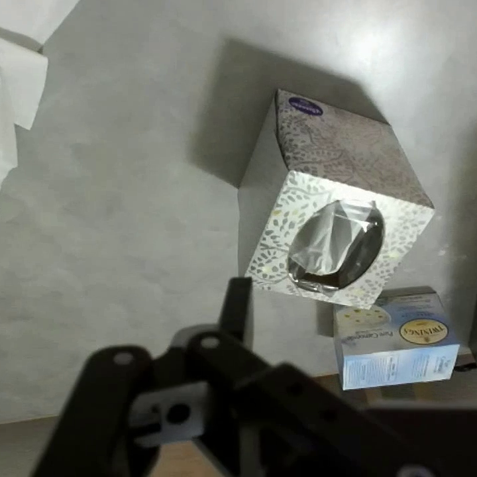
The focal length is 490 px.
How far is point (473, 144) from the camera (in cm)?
45.9
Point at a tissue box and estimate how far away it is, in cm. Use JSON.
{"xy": [334, 201], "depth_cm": 32.7}
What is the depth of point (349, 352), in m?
0.530
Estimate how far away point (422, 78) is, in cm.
41.3
